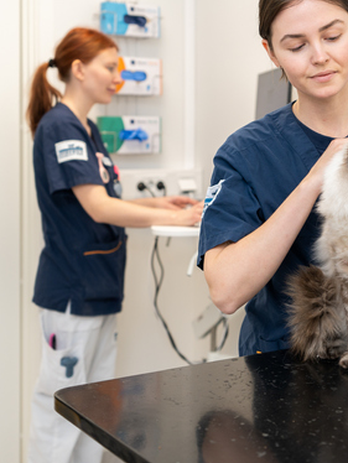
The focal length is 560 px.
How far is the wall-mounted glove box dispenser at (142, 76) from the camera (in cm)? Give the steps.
Opposite edges: (118, 71), (161, 71)
Physical size ≈ 23.4 cm
Size in the image = 161 - 118 = 43 px
Depth = focal length * physical size / size in the image = 560 * 23.4 / 43 = 304.7 cm
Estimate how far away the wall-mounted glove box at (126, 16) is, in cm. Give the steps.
Opposite edges: (100, 16), (159, 22)
Physical size ≈ 31.7 cm
Size in the image = sqrt((159 - 100)^2 + (22 - 16)^2) = 59 px
Depth = focal length * physical size / size in the image = 560 * 31.7 / 59 = 300.9 cm
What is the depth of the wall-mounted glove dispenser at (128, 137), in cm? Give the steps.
Opposite edges: (98, 128), (160, 128)
Physical size ≈ 33.8 cm
Size in the image = 160 - 98 = 62 px
Depth = focal length * physical size / size in the image = 560 * 33.8 / 62 = 305.3 cm
